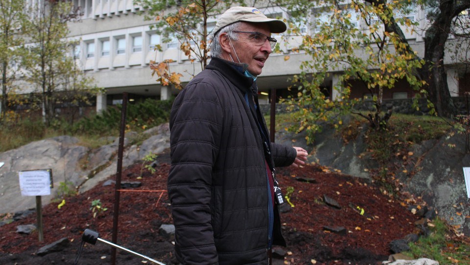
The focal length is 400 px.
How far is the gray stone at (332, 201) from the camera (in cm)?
649.6
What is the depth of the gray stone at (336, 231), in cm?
553.9
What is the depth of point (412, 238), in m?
5.539
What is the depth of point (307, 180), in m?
7.449
